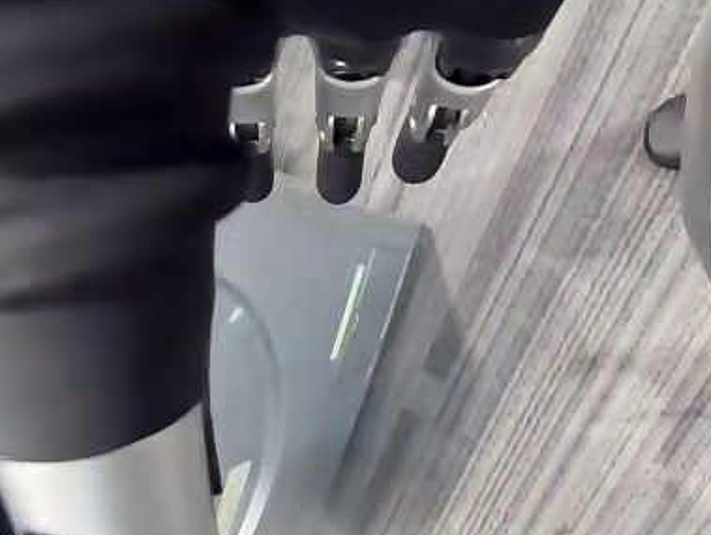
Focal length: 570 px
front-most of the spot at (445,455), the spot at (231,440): spot at (231,440)
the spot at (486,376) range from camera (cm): 59
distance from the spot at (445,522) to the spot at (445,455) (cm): 7
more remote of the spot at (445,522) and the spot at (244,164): spot at (445,522)
